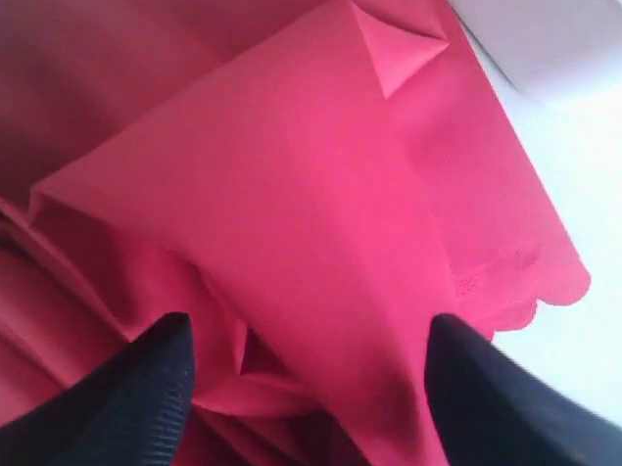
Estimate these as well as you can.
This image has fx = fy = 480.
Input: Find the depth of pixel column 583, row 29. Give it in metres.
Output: I'd say 0.244 metres.
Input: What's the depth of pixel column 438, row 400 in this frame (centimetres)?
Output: 11.2 centimetres or so.
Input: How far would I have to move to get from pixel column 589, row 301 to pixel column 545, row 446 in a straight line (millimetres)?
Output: Approximately 280 millimetres.
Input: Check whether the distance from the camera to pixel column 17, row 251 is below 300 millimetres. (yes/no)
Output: yes
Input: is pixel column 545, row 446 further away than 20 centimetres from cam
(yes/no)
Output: no
